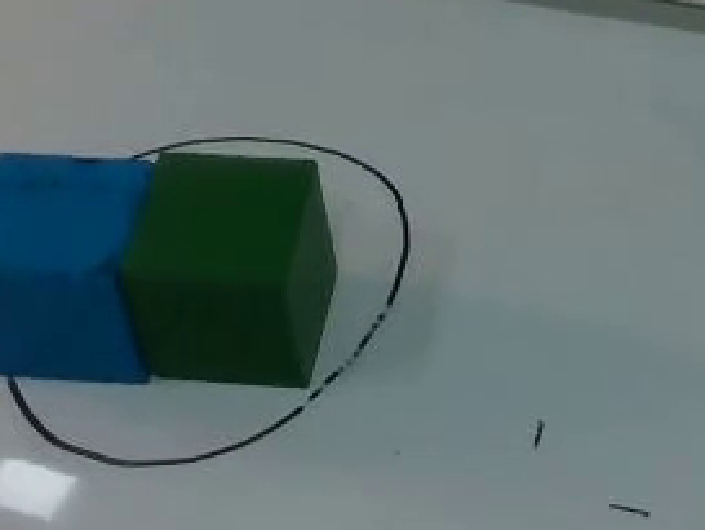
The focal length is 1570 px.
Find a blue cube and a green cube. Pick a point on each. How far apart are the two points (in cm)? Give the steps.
Blue cube: at (29, 270), depth ≈ 43.9 cm
Green cube: at (231, 265), depth ≈ 43.6 cm
Difference across the image ≈ 5.6 cm
Depth difference = 43.9 - 43.6 = 0.3 cm
Straight-line distance = sqrt(difference across the image^2 + depth difference^2) = sqrt(5.6^2 + 0.3^2) = 5.6 cm
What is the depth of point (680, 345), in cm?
47.7
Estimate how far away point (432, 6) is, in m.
0.59
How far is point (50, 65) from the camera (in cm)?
57.1
